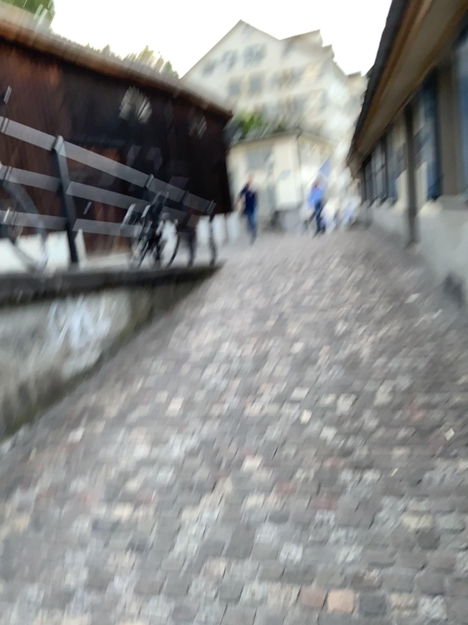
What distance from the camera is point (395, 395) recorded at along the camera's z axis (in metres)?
3.24

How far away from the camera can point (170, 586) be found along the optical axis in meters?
1.87

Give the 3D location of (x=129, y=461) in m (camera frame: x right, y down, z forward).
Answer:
(-0.56, 0.84, 2.81)

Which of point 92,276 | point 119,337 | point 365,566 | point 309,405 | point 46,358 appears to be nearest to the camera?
point 365,566

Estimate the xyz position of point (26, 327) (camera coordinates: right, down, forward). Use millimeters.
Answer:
(-1340, 140, 3373)

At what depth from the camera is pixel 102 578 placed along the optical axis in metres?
1.95

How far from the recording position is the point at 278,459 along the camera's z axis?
2.67m

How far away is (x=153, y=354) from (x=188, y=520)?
2455 millimetres

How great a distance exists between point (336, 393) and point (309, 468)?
3.06ft

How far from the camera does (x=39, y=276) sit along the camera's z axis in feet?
11.5

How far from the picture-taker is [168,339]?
4.92 meters

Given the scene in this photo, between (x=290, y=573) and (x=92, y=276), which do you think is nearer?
(x=290, y=573)

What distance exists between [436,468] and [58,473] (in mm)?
1913

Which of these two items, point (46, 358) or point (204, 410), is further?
point (46, 358)

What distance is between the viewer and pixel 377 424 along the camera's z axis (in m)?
2.90

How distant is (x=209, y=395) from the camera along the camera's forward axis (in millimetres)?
3596

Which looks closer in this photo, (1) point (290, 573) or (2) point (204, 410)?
(1) point (290, 573)

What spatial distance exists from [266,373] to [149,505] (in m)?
1.68

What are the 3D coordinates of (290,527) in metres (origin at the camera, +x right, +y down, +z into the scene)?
(0.23, 0.91, 2.12)

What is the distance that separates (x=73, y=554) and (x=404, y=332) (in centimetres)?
321

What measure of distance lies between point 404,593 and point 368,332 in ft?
9.78

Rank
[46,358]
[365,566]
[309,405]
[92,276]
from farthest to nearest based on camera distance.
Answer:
[92,276] > [46,358] > [309,405] > [365,566]

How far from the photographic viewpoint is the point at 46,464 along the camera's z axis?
2891 mm
